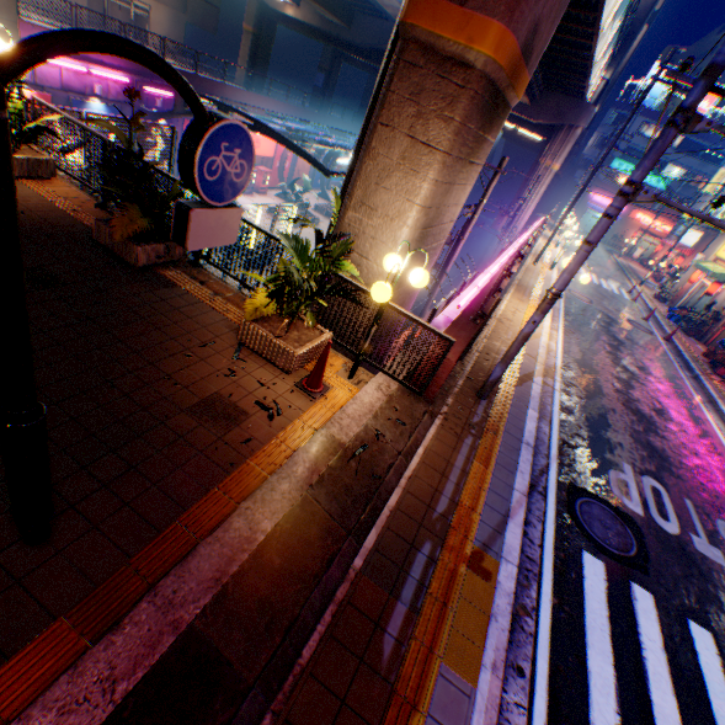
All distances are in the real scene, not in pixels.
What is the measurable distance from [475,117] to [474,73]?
24.1 inches

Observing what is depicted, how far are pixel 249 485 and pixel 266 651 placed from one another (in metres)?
1.51

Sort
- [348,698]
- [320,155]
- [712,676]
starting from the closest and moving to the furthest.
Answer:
[348,698] → [712,676] → [320,155]

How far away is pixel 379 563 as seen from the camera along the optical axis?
422 centimetres

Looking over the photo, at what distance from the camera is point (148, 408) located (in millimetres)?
4474

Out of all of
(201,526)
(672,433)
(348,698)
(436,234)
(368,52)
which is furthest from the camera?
(368,52)

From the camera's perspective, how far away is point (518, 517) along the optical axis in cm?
559

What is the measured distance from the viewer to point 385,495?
196 inches

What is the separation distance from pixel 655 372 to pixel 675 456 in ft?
21.2

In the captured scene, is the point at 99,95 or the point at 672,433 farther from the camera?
the point at 99,95

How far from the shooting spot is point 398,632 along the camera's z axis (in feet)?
12.2

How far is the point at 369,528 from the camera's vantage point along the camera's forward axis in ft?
14.8

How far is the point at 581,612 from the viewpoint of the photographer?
4.96 metres

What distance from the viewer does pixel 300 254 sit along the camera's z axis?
5.81 meters

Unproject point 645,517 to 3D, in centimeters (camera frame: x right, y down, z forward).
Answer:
(508, 280, 714)

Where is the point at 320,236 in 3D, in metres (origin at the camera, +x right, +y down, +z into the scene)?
(-0.55, -1.63, 5.14)

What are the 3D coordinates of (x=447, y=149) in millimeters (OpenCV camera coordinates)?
(1245, -3141, 5897)

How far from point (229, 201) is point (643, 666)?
6.67 metres

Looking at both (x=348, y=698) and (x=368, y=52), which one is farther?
(x=368, y=52)

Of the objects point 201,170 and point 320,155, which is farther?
point 320,155

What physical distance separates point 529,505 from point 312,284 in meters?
4.74

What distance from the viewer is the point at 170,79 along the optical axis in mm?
2063

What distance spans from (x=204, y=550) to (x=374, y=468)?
2.34 m
